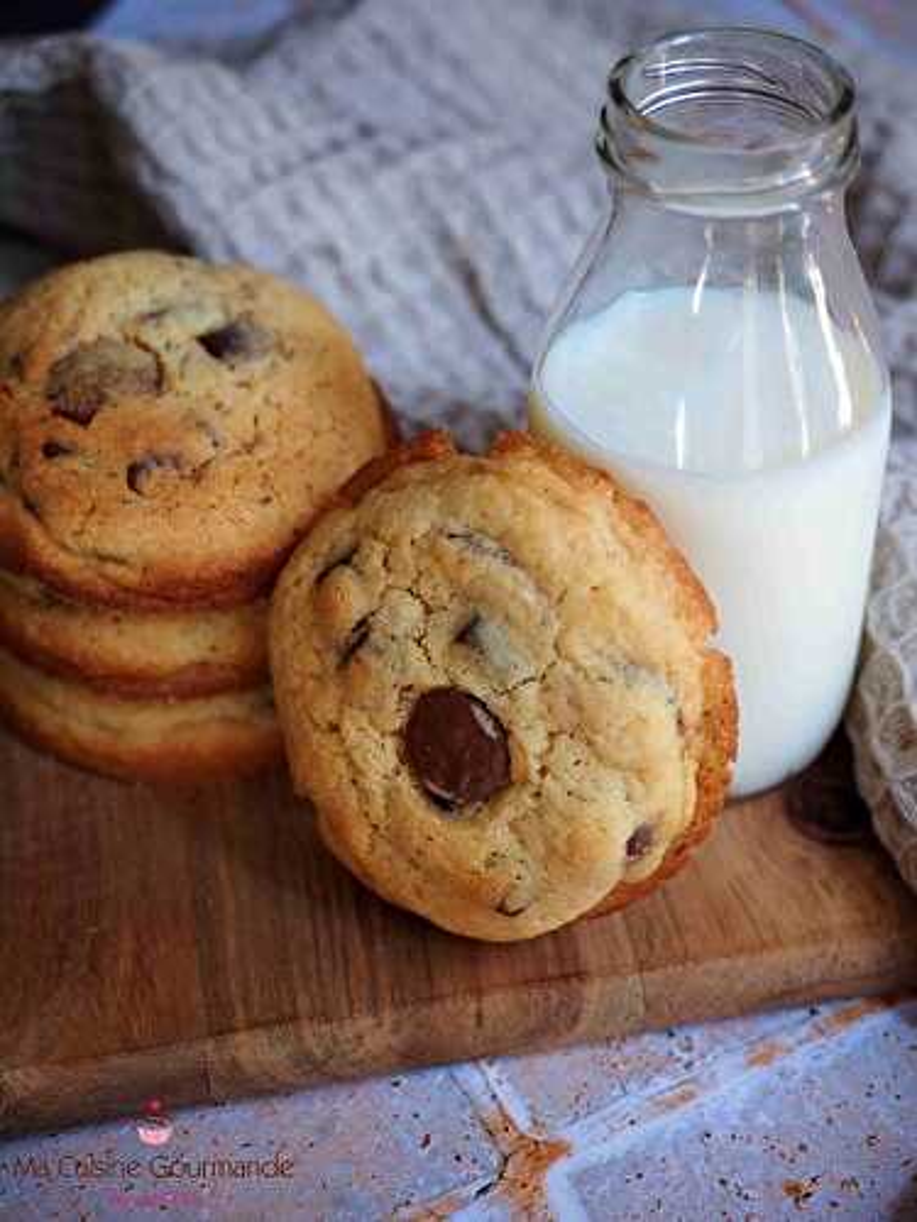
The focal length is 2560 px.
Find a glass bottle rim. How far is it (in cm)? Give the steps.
Position in the image: (739, 84)
Edges: (602, 113), (854, 116)
Apparent size = √((854 - 602)² + (116 - 113)²) = 252 px
Real size ≈ 4.2 cm
Depth = focal length · real size / apparent size = 2560 · 4.2 / 252 = 42.7 cm
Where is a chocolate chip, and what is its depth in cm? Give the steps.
Position in the image: (456, 749)
Edges: (431, 690), (480, 800)
Apparent size = √((480 - 431)² + (800 - 690)²) = 120 px
Real size ≈ 2.0 cm
Depth = focal length · real size / apparent size = 2560 · 2.0 / 120 = 42.7 cm
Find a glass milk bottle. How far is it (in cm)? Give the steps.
Position in the image: (737, 360)
Edges: (693, 37), (781, 778)
Apparent size = √((781 - 693)² + (778 - 37)²) = 746 px
Real size ≈ 13.0 cm
Depth = focal length · real size / apparent size = 2560 · 13.0 / 746 = 44.6 cm
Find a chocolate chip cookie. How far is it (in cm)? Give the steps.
Position in the image: (500, 690)
Edges: (392, 455), (602, 905)
Apparent size = √((602 - 392)² + (905 - 455)²) = 497 px
Real size ≈ 8.4 cm
Depth = focal length · real size / apparent size = 2560 · 8.4 / 497 = 43.3 cm
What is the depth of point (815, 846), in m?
0.479
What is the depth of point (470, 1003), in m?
0.445
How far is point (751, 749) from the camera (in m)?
0.479
